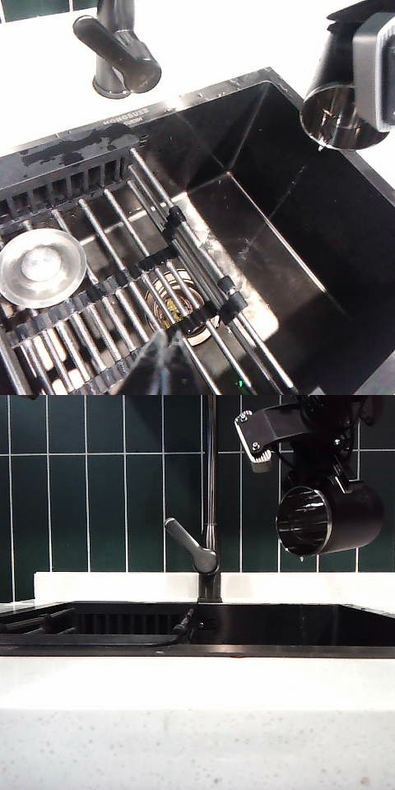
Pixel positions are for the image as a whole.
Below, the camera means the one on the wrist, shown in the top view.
Give me the range from the camera to the round steel drain cover at (40, 268).
A: 37.6 cm
B: 66.1 cm

A

Which way is the mug at (338, 108), left or right of the gripper jaws?
A: left
B: right

B

how much do we shift the wrist sideways to center the fingers on the round steel drain cover at (40, 268)
A: 15.7 cm left
B: 15.7 cm right

A

The mug at (338, 108): still ahead of the fingertips after they advance 55 cm in the direction they face?
A: Yes
B: No

B

